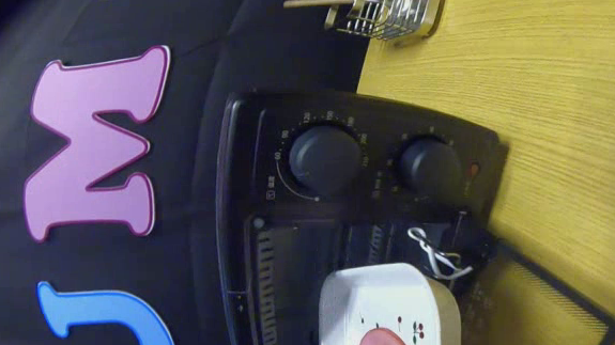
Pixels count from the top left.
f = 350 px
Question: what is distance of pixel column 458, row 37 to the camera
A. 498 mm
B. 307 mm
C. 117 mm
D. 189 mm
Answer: B.

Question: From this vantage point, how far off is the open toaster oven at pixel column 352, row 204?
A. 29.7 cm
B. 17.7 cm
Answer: B.

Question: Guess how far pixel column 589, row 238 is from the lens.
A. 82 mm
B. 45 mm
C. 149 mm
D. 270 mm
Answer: C.

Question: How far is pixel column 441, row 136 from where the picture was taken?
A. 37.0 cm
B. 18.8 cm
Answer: B.

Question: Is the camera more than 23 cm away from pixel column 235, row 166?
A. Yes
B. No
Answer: B.

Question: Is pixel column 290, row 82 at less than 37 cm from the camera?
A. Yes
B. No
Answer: B.

